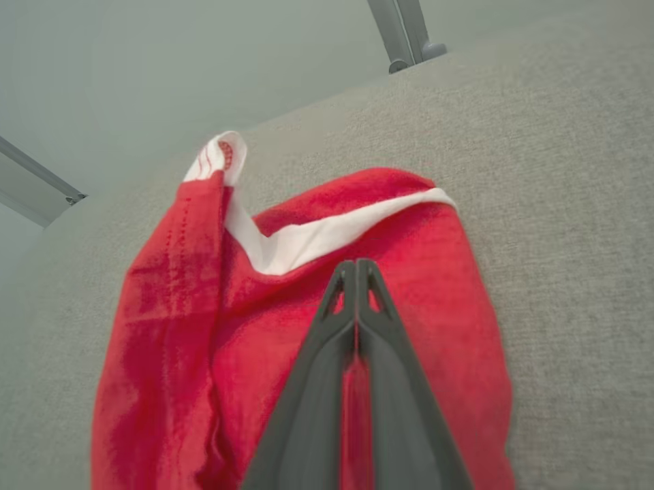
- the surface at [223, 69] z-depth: 63.4 centimeters
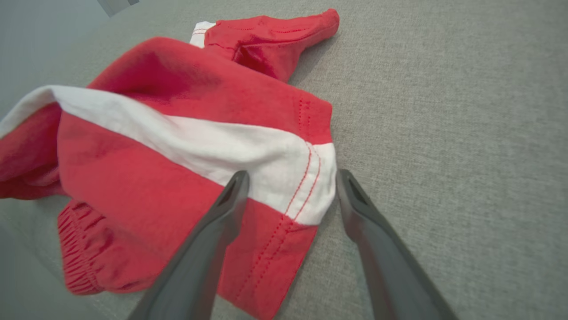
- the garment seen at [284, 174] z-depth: 9.8 centimeters
